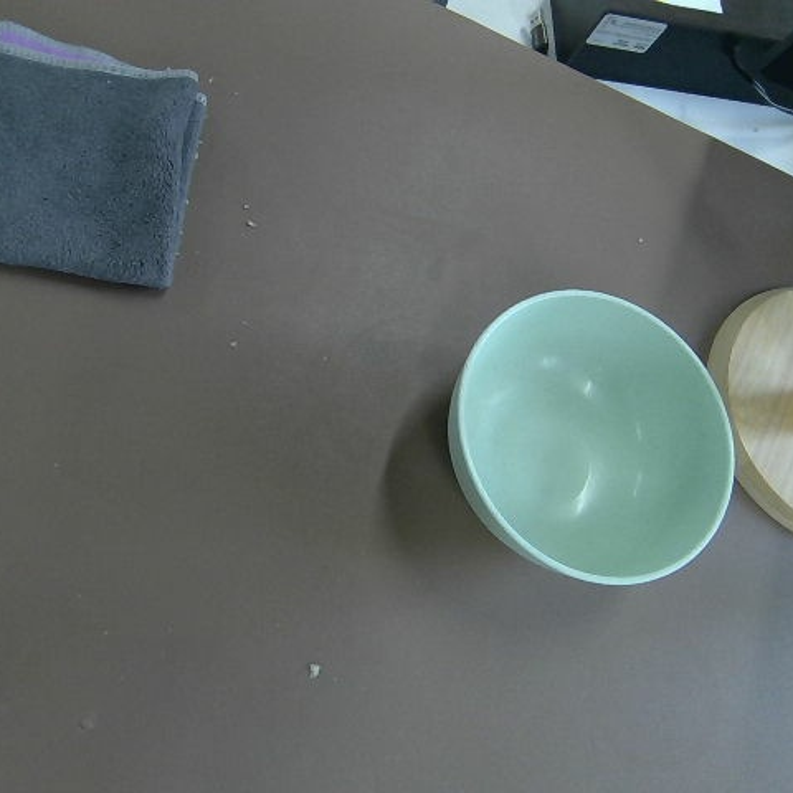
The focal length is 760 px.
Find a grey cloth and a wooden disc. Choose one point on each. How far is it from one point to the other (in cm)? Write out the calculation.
Grey cloth: at (58, 164), depth ≈ 37.6 cm
Wooden disc: at (774, 347), depth ≈ 42.8 cm
Offset in the image plane ≈ 39.4 cm
Depth offset = 42.8 - 37.6 = 5.2 cm
Straight-line distance = √(offset in the image plane² + depth offset²) = √(39.4² + 5.2²) = 39.7 cm
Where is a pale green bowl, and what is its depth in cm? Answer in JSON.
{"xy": [590, 433], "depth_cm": 38.6}
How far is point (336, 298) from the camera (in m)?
0.396
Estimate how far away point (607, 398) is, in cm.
38.4
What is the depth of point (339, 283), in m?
0.398
